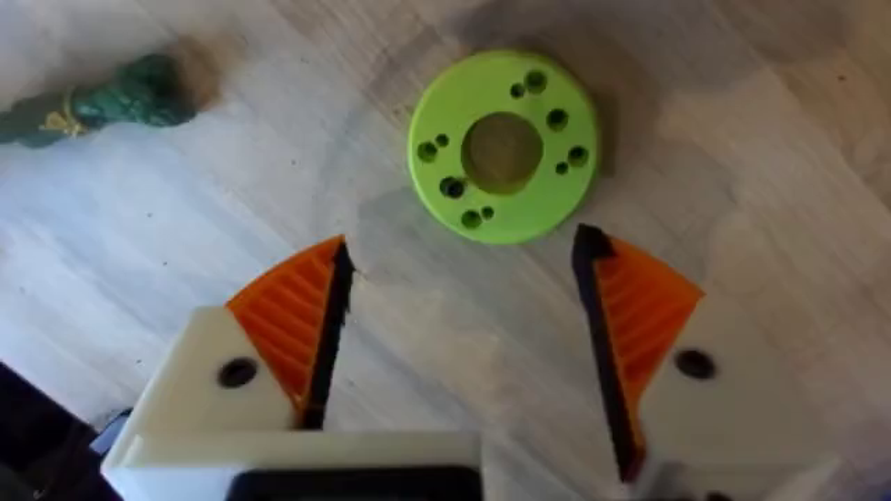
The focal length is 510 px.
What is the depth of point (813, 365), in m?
0.285
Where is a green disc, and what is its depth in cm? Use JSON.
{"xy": [508, 84], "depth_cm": 23.1}
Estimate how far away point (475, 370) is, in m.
0.308
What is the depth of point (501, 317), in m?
0.294
